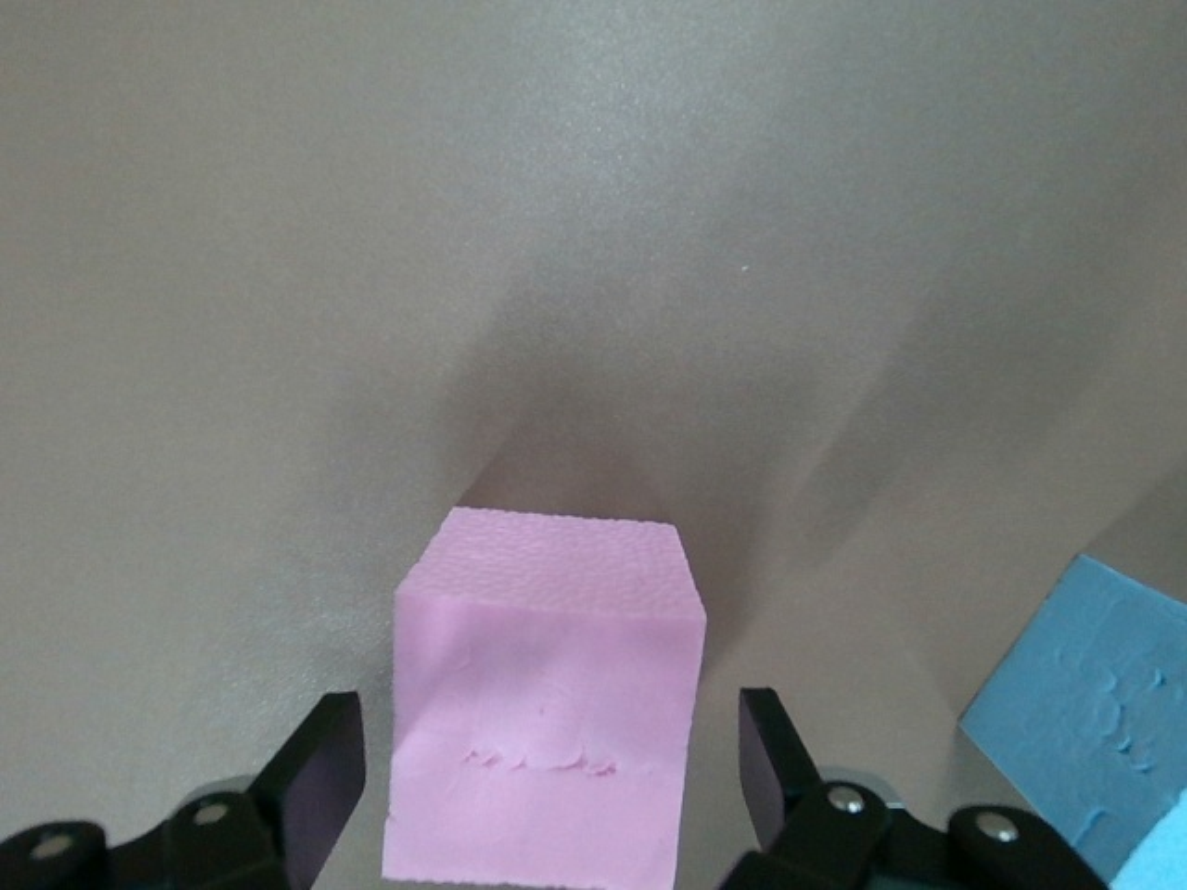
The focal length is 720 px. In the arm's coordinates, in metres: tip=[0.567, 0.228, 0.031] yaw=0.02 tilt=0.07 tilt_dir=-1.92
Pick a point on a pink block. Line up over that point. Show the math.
Pink block: at (548, 712)
Spot straight below the gripper: (550, 709)
Error right in the image ≈ 0.002 m
Error up in the image ≈ 0.012 m
Image right, in the arm's axes = (cos(yaw), sin(yaw)) = (cos(0.02), sin(0.02)) = (1.000, 0.020)
Image up, in the arm's axes = (-sin(yaw), cos(yaw)) = (-0.020, 1.000)
Move = error right × image right + error up × image up = 0.002 × (1.000, 0.020) + 0.012 × (-0.020, 1.000) = (0.002, 0.012) m
Target = tip + move = (0.567, 0.228) + (0.002, 0.012) = (0.569, 0.240) m
Distance to move = √(0.002² + 0.012²) = 0.012 m
Lined up to begin with (within 0.02 m)? 0.012 < 0.02, so yes
